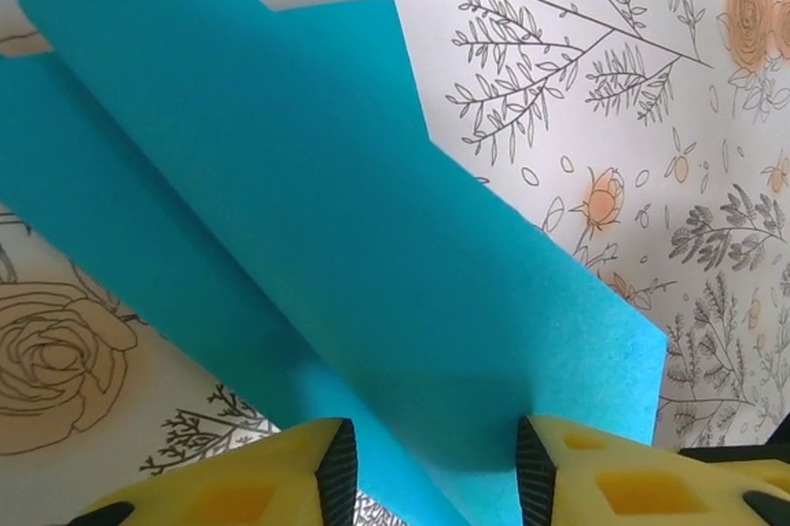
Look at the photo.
so is the part-folded teal paper sheet at (322, 271) left of the tool tip or what
A. Yes B. No
A
Give the fingertip-relative position of the peach rose at (54, 346), gripper frame.
A. left 2.3 in, down 0.9 in, back 0.2 in B. left 2.3 in, up 0.9 in, back 0.2 in C. right 2.3 in, down 0.9 in, back 0.2 in D. right 2.3 in, up 0.9 in, back 0.2 in
B
At what distance from the camera does the part-folded teal paper sheet at (322, 271) appear?
A. 3.4 in B. 1.6 in
A
Estimate the vertical offset, in the end effector's frame, from the end-effector axis to the part-folded teal paper sheet at (322, 271).
A. down 1.2 in B. up 1.2 in
B
